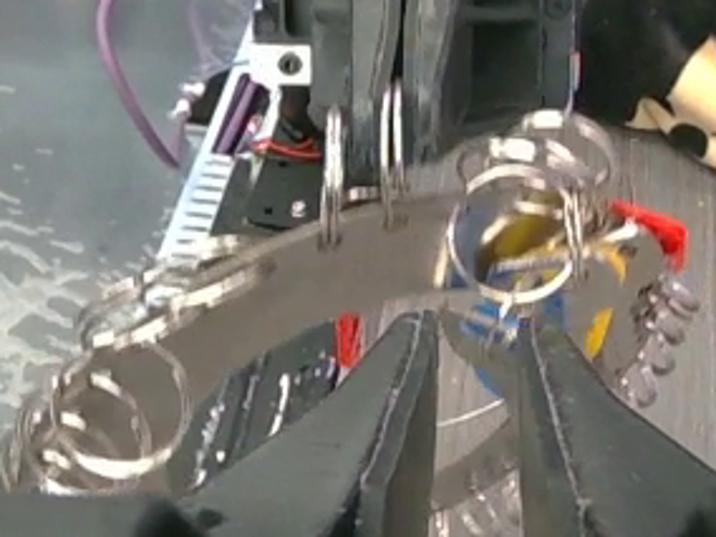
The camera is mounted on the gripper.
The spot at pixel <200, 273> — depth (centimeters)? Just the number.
16.4
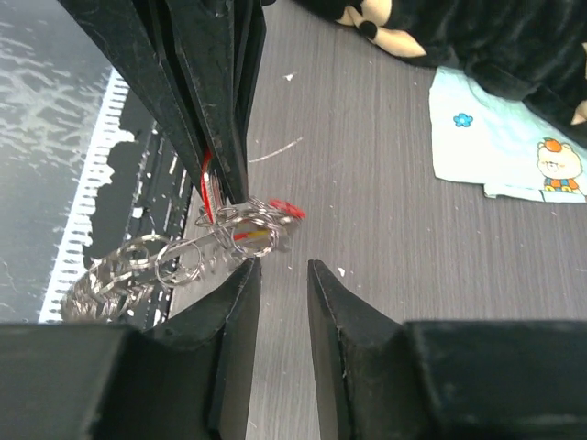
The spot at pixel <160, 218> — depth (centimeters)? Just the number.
42.4
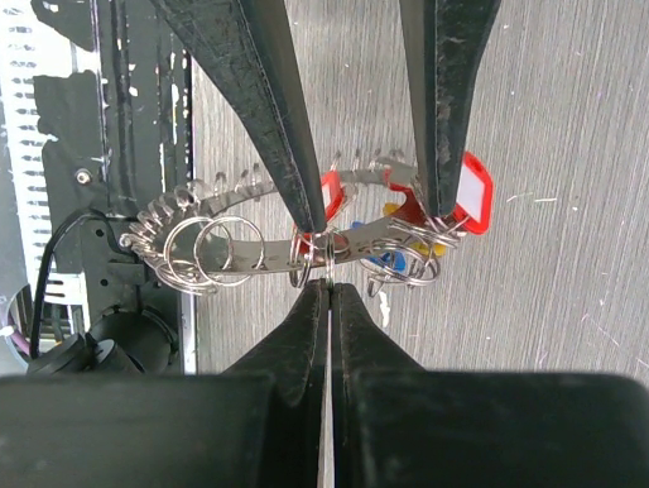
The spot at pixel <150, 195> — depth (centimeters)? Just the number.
37.0
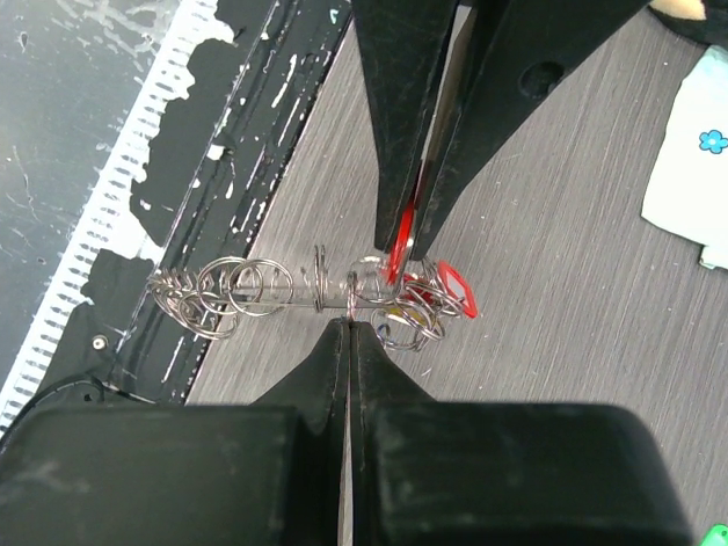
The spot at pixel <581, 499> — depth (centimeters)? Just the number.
3.1
